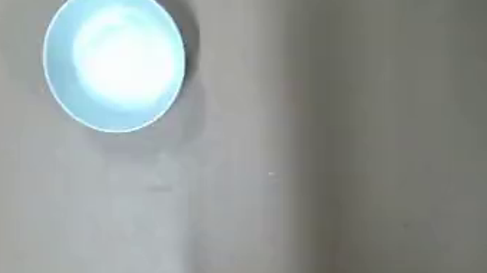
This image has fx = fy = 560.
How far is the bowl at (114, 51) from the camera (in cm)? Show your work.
Physical size ~ 12.2 cm
Edge pixels: (43, 59), (184, 59)
Size in the image = 184 - 43 = 141 px
Depth = focal length * physical size / size in the image = 560 * 12.2 / 141 = 48.5 cm
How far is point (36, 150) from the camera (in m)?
0.54
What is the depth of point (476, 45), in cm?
48.7
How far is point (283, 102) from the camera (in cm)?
51.1
